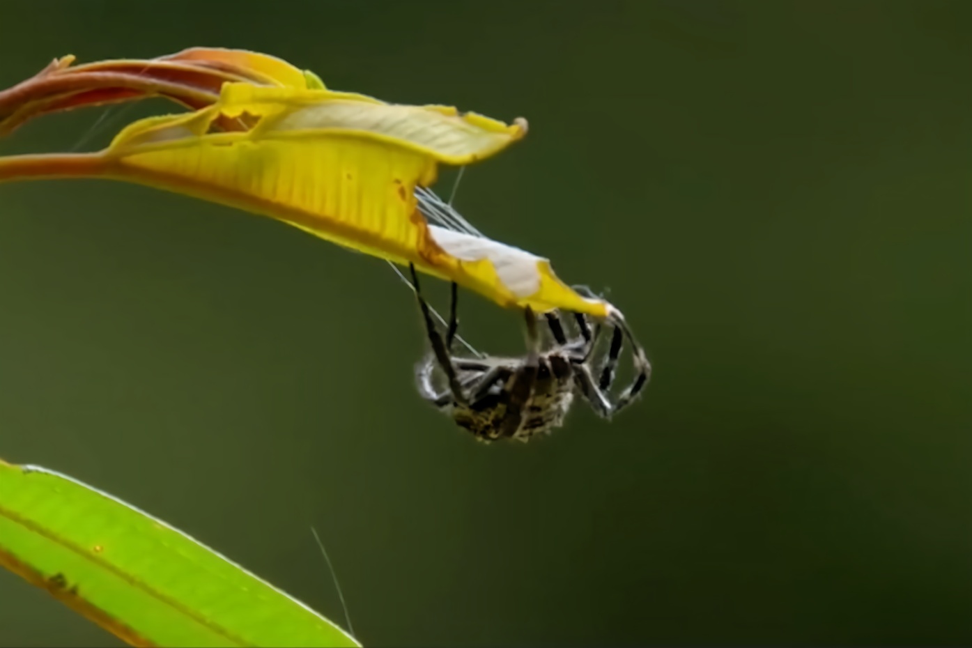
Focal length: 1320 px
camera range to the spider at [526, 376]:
10.3 cm
